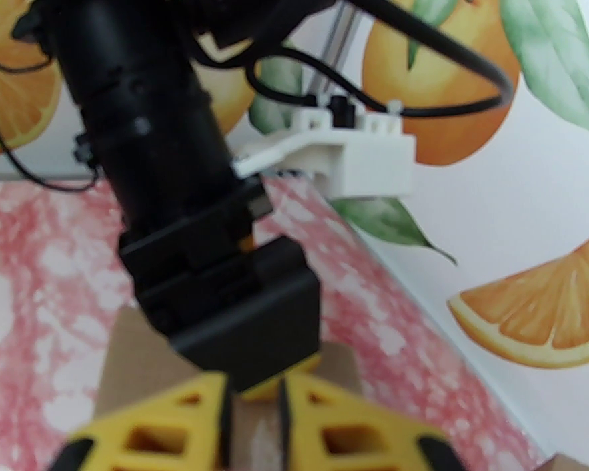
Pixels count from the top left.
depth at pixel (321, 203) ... 27.6 inches
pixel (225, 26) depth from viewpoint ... 6.2 inches
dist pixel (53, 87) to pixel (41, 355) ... 14.8 inches
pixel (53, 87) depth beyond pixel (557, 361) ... 3.3 inches
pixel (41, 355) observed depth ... 12.9 inches
